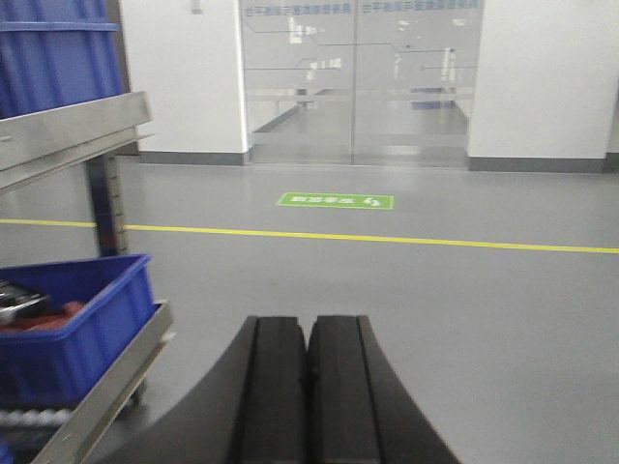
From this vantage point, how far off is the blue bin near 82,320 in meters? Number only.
0.96
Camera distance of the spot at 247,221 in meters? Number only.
2.84
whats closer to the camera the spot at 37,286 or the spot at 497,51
spot at 37,286
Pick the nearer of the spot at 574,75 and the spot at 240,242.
spot at 240,242
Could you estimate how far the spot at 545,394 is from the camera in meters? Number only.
1.39
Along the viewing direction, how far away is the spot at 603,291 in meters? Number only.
1.92
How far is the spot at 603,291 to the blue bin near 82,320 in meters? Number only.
1.91
